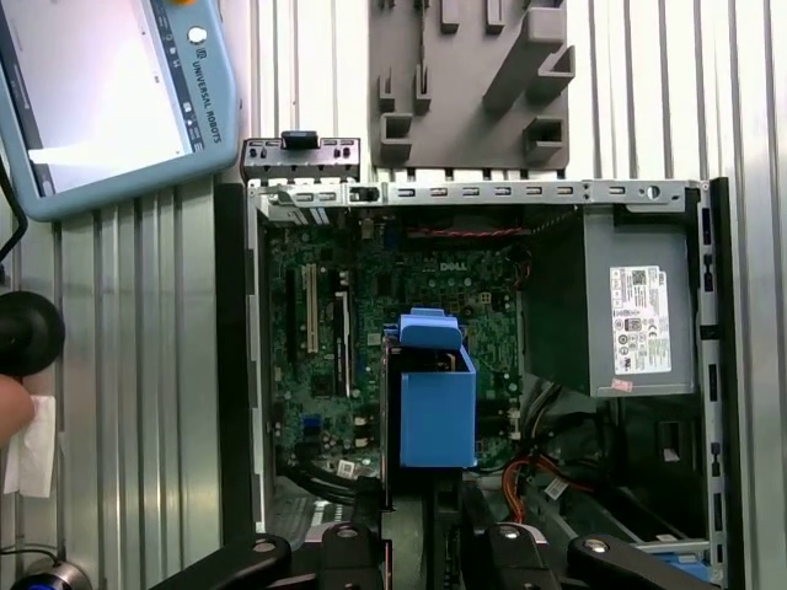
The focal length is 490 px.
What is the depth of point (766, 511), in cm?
51.9
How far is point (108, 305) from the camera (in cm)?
48.3
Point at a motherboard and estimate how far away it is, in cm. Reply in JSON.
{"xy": [342, 282], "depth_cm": 42.2}
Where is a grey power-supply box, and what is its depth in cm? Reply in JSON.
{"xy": [608, 291], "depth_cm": 35.0}
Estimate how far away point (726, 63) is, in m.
0.53
